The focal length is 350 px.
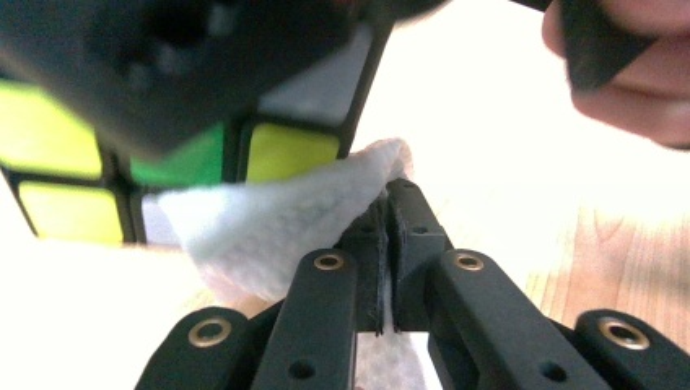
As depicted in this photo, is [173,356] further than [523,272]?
No

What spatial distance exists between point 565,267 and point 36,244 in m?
0.23

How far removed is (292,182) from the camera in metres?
0.11

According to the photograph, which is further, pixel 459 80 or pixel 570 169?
pixel 459 80

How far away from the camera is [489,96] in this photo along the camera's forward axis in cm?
24.0

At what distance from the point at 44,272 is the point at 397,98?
20.1 centimetres

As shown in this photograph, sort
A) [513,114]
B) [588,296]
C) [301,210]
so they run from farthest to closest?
[513,114], [588,296], [301,210]

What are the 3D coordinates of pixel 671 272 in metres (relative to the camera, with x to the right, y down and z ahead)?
(0.154, 0.036, 0.166)

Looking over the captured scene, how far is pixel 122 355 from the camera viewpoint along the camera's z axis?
0.12 m

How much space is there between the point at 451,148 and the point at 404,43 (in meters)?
0.12

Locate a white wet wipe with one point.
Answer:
(269,226)

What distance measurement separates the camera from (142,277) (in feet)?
0.46

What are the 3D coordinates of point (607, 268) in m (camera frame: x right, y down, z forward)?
(0.123, 0.034, 0.164)

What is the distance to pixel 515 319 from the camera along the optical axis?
0.07 m

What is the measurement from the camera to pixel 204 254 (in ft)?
0.38

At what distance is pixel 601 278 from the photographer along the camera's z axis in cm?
16.0

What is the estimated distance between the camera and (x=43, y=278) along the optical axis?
5.41 inches

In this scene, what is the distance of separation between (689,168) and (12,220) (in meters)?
0.36
